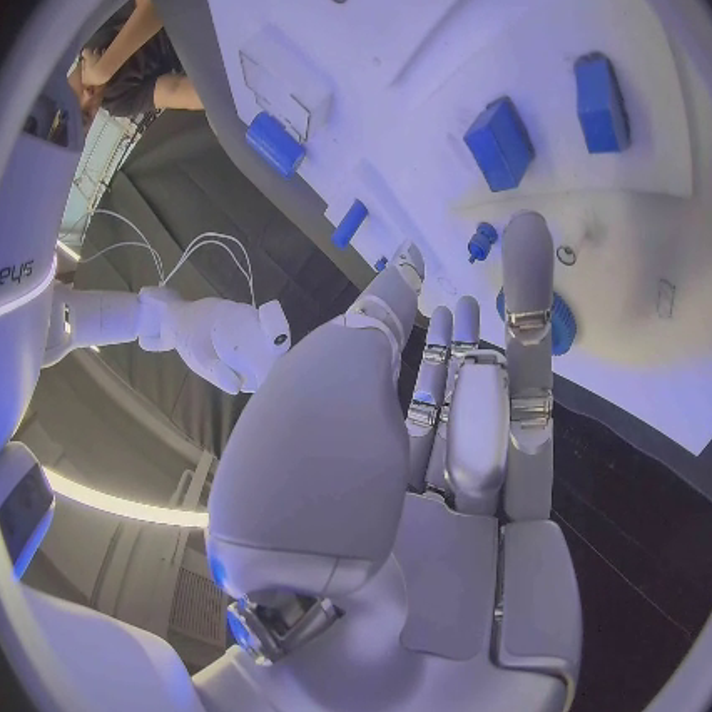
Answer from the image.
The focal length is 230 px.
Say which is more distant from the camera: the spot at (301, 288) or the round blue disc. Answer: The spot at (301, 288).
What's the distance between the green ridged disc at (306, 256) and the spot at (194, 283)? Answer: No green ridged disc in view.
